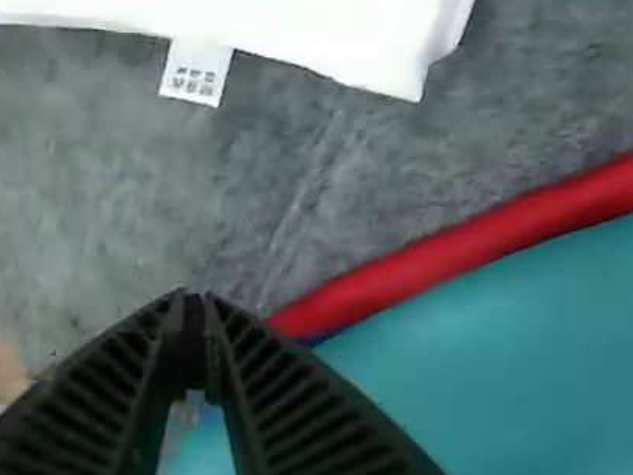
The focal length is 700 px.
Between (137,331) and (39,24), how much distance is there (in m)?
0.10

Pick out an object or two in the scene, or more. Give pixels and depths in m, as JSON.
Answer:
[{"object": "red shirt", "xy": [503, 241], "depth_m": 0.195}]

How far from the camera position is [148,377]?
0.346 feet

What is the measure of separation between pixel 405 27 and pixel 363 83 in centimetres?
1.6

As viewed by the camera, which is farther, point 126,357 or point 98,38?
point 98,38

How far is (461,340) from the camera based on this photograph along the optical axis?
0.17 meters

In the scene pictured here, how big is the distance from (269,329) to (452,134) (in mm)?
94

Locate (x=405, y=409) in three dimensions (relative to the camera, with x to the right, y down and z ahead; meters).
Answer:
(0.021, 0.041, 0.173)

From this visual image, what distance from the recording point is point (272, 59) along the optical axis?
17.8 cm

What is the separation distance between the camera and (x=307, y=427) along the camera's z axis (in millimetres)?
97

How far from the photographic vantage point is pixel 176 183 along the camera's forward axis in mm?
196

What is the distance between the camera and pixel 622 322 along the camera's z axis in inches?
6.65

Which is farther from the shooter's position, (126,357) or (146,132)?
(146,132)

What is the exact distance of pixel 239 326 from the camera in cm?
12.3

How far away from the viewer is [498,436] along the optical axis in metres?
0.18

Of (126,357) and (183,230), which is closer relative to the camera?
(126,357)

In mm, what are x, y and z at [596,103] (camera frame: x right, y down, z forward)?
(70, -34, 185)
